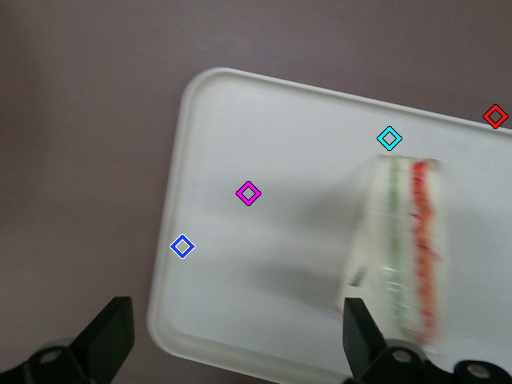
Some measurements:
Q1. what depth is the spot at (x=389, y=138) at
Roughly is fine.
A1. 0.28 m

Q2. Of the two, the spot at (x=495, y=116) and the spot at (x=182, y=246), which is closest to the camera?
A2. the spot at (x=495, y=116)

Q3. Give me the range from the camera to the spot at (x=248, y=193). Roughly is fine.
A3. 0.31 m

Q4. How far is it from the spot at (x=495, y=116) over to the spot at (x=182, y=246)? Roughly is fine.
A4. 0.28 m

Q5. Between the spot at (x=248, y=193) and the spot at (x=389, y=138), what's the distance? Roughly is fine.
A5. 0.13 m

